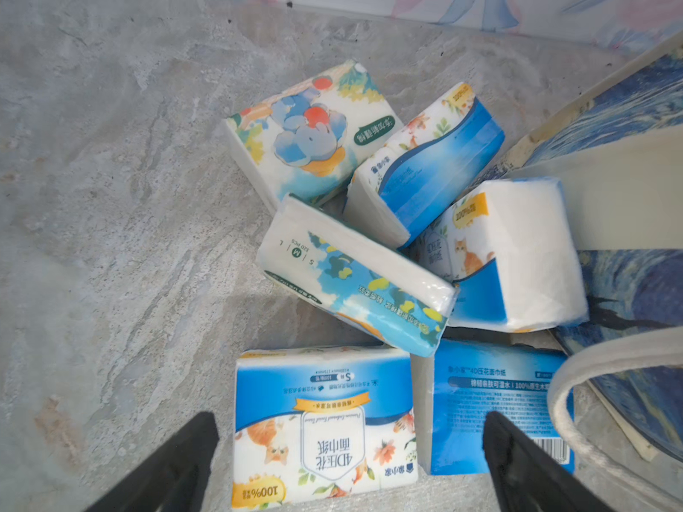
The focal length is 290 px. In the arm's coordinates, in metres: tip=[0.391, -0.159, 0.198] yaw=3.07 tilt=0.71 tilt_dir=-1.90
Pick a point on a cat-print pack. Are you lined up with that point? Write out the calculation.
Cat-print pack: pixel (323, 426)
Where the gripper would land, going straight down: (317, 372)
Offset right in the picture ≈ 0.005 m
Offset up in the picture ≈ -0.034 m
Picture right, in the arm's axes = (cos(yaw), sin(yaw)) = (cos(3.07), sin(3.07)) = (-0.997, 0.072)
Picture up, in the arm's axes = (-sin(yaw), cos(yaw)) = (-0.072, -0.997)
Move = offset right × picture right + offset up × picture up = 0.005 × (-0.997, 0.072) + (-0.034) × (-0.072, -0.997) = (-0.003, 0.034) m
Goal = tip + move = (0.391, -0.159) + (-0.003, 0.034) = (0.388, -0.125) m
Distance to move = √((-0.003)² + 0.034²) = 0.034 m
Lined up (within 0.02 m)? 0.034 ≥ 0.02, so no
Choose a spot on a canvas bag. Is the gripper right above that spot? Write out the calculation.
Canvas bag: pixel (656, 199)
Where the gripper would land, going straight down: (317, 372)
Offset right in the picture ≈ 0.181 m
Offset up in the picture ≈ 0.093 m
Picture right, in the arm's axes = (cos(yaw), sin(yaw)) = (cos(3.07), sin(3.07)) = (-0.997, 0.072)
Picture up, in the arm's axes = (-sin(yaw), cos(yaw)) = (-0.072, -0.997)
Move = offset right × picture right + offset up × picture up = 0.181 × (-0.997, 0.072) + 0.093 × (-0.072, -0.997) = (-0.187, -0.080) m
Goal = tip + move = (0.391, -0.159) + (-0.187, -0.080) = (0.204, -0.239) m
Distance to move = √((-0.187)² + (-0.080)²) = 0.203 m
Lined up (within 0.02 m)? 0.203 ≥ 0.02, so no
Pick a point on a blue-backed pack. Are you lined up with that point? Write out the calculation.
Blue-backed pack: pixel (479, 398)
Where the gripper would land, going straight down: (317, 372)
Offset right in the picture ≈ 0.128 m
Offset up in the picture ≈ -0.023 m
Picture right, in the arm's axes = (cos(yaw), sin(yaw)) = (cos(3.07), sin(3.07)) = (-0.997, 0.072)
Picture up, in the arm's axes = (-sin(yaw), cos(yaw)) = (-0.072, -0.997)
Move = offset right × picture right + offset up × picture up = 0.128 × (-0.997, 0.072) + (-0.023) × (-0.072, -0.997) = (-0.126, 0.032) m
Goal = tip + move = (0.391, -0.159) + (-0.126, 0.032) = (0.265, -0.127) m
Distance to move = √((-0.126)² + 0.032²) = 0.130 m
Lined up (within 0.02 m)? 0.130 ≥ 0.02, so no
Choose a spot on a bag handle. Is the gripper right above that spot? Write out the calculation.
Bag handle: pixel (568, 385)
Where the gripper would land, going straight down: (317, 372)
Offset right in the picture ≈ 0.155 m
Offset up in the picture ≈ -0.006 m
Picture right, in the arm's axes = (cos(yaw), sin(yaw)) = (cos(3.07), sin(3.07)) = (-0.997, 0.072)
Picture up, in the arm's axes = (-sin(yaw), cos(yaw)) = (-0.072, -0.997)
Move = offset right × picture right + offset up × picture up = 0.155 × (-0.997, 0.072) + (-0.006) × (-0.072, -0.997) = (-0.154, 0.017) m
Goal = tip + move = (0.391, -0.159) + (-0.154, 0.017) = (0.237, -0.142) m
Distance to move = √((-0.154)² + 0.017²) = 0.155 m
Lined up (within 0.02 m)? 0.155 ≥ 0.02, so no
